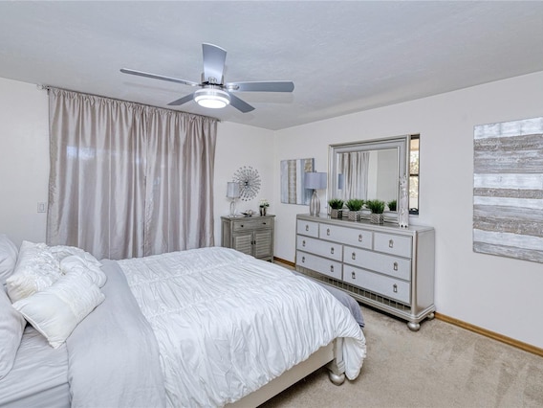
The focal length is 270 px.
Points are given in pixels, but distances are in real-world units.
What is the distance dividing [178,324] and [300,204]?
11.7ft

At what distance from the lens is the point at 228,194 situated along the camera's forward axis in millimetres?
4536

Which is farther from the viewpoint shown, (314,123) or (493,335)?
(314,123)

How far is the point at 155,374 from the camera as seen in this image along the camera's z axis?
1.24m

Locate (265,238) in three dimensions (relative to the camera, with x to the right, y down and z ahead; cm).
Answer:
(-11, 60, 478)

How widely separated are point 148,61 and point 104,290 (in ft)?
6.36

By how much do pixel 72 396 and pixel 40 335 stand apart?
0.43m

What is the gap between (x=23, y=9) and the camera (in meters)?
1.72

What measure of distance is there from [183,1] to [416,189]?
3.07 metres

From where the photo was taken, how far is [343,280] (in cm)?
361

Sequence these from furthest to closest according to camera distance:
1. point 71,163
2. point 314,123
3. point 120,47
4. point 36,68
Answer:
point 314,123, point 71,163, point 36,68, point 120,47

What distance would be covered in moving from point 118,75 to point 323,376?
3.38 meters

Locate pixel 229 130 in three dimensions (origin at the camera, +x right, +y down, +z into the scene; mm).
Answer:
(-716, -1254, 4649)

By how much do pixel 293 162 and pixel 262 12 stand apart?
3.31 m

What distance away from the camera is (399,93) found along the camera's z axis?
10.3 ft

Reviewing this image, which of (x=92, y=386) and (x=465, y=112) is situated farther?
(x=465, y=112)

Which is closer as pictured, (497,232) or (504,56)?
(504,56)

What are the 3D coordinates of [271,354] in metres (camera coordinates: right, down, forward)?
(0.00, 0.91, 1.65)

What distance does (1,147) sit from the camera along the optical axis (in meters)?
2.91

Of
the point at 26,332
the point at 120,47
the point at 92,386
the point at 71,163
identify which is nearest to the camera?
the point at 92,386

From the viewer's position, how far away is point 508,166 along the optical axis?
2.68 meters

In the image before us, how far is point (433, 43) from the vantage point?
207 centimetres

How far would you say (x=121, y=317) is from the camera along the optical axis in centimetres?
143
